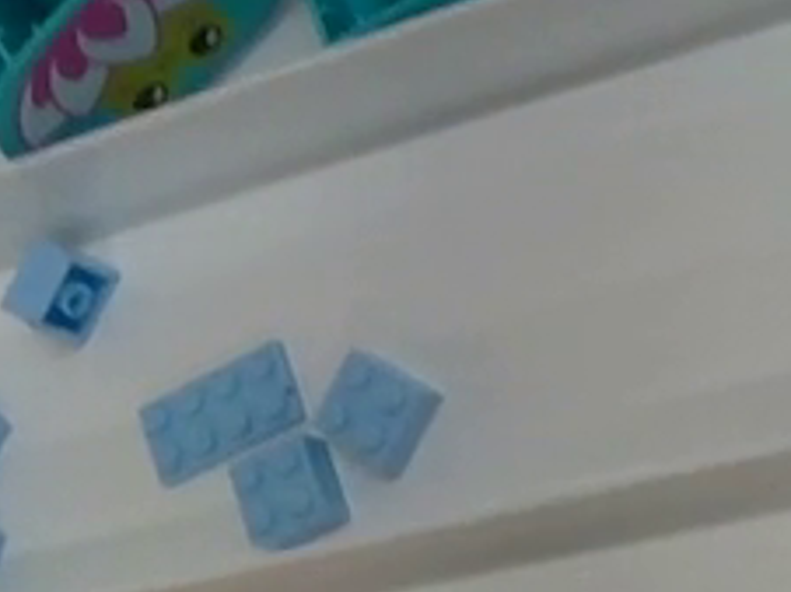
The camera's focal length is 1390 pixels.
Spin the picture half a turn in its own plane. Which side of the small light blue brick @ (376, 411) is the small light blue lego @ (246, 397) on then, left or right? Right
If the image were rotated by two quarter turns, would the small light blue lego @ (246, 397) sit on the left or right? Right
